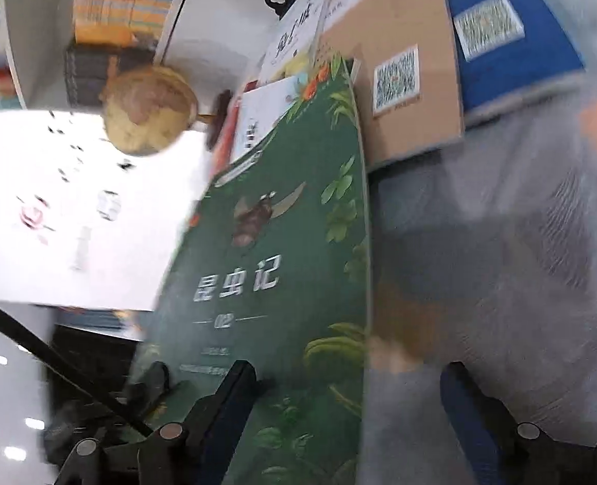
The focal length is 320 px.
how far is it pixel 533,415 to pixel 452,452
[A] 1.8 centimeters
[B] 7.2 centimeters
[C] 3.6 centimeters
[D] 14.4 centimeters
C
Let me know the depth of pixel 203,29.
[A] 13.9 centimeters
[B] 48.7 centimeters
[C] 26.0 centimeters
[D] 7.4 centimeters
B
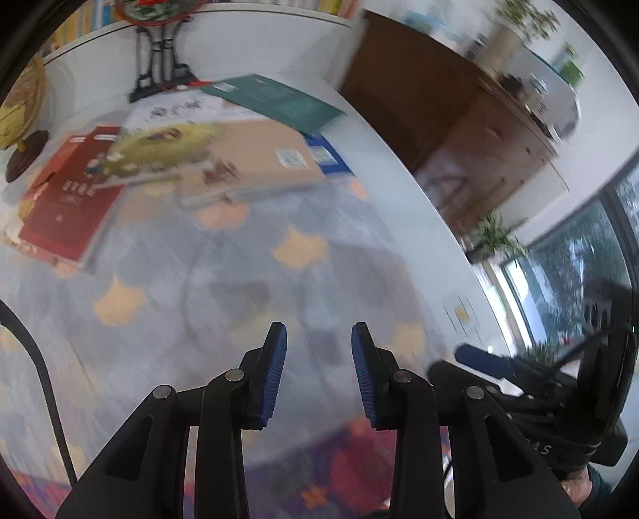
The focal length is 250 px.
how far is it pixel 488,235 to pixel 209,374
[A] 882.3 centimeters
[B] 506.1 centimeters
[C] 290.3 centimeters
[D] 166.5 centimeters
D
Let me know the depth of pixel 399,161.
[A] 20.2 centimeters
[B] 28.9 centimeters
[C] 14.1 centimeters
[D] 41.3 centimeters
D
